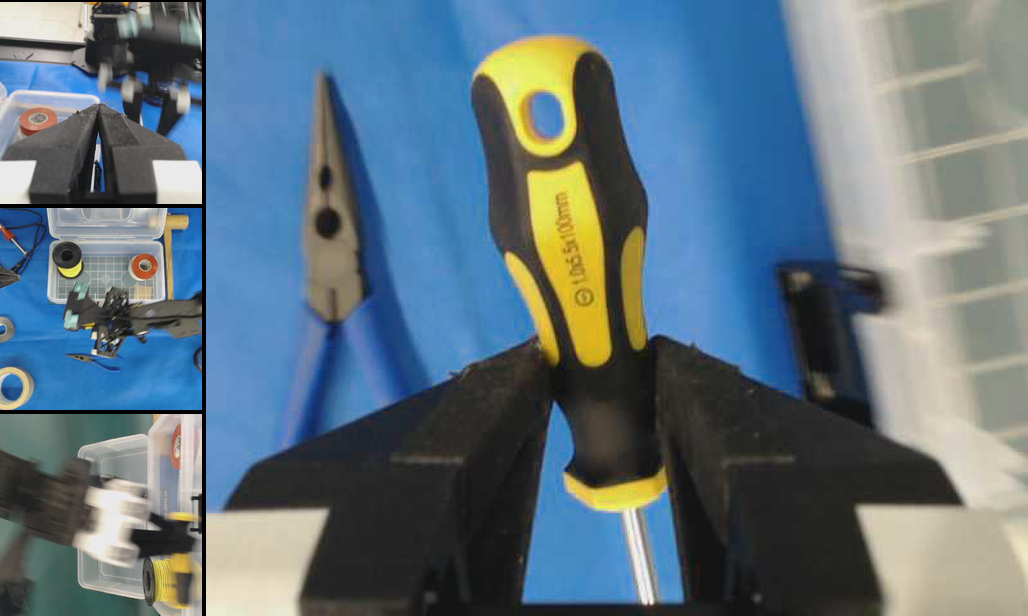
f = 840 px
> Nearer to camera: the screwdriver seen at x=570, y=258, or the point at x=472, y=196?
The screwdriver seen at x=570, y=258
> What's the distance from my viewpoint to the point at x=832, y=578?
3.0 in
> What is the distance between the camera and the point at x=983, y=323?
10.6 in
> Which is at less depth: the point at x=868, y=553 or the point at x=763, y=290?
The point at x=868, y=553
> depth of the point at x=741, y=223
10.4 in
